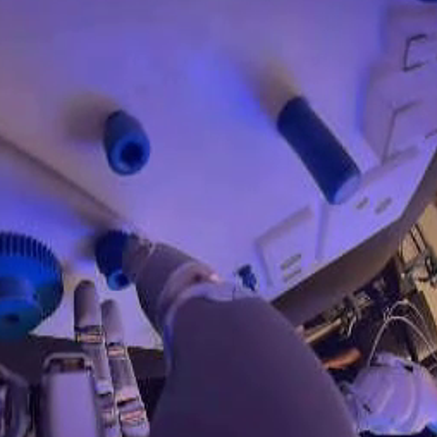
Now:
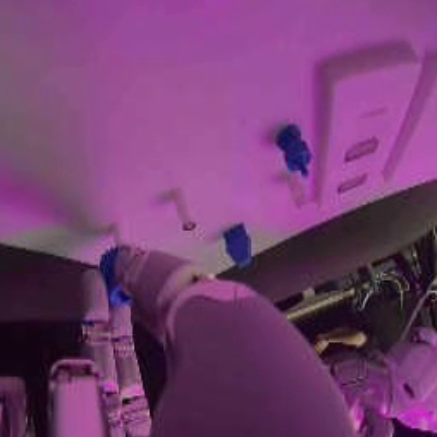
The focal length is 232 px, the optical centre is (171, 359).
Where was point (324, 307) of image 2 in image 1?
[316, 338]
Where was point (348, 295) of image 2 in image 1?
[335, 324]
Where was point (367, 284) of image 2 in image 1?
[350, 313]
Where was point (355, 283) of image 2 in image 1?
[341, 312]
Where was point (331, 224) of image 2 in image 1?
[290, 292]
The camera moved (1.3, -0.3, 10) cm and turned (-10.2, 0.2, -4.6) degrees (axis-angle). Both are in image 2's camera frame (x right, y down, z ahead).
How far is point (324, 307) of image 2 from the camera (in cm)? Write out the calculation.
Same point in image 1: (316, 338)
Lens distortion: too large to triangulate
Estimated depth ≈ 128.3 cm
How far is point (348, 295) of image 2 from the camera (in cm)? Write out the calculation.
Same point in image 1: (335, 324)
Lens distortion: too large to triangulate
Estimated depth ≈ 116.7 cm
